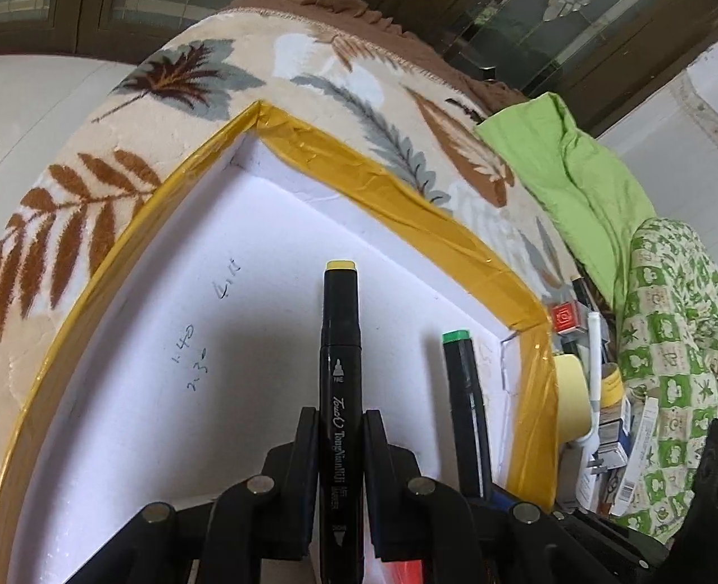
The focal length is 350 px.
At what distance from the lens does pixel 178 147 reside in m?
0.163

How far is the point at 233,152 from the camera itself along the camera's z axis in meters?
0.154

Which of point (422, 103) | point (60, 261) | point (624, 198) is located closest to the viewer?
point (60, 261)

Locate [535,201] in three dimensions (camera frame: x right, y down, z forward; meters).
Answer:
(0.215, -0.114, 0.374)

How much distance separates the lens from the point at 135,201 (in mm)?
138

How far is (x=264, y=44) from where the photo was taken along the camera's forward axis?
25.6cm

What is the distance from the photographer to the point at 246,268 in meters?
0.151

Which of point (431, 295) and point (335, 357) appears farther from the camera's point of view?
point (431, 295)

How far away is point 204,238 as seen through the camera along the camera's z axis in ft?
0.475

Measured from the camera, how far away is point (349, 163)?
0.540ft

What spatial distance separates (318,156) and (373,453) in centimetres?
13.6

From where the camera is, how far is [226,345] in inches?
5.18

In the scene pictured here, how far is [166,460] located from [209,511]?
0.048 meters

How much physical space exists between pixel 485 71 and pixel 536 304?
2.961 ft

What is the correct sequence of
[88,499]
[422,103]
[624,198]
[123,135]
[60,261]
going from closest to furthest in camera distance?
1. [88,499]
2. [60,261]
3. [123,135]
4. [422,103]
5. [624,198]

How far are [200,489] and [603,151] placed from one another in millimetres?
700

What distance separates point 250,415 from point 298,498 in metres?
0.061

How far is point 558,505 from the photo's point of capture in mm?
202

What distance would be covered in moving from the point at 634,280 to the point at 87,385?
1.748 ft

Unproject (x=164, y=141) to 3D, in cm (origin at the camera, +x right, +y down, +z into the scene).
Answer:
(-10.8, -8.9, 16.2)

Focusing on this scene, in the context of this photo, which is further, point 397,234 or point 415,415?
point 397,234

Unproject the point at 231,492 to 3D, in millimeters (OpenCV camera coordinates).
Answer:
(-30, 47, 68)

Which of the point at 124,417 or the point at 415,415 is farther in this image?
the point at 415,415
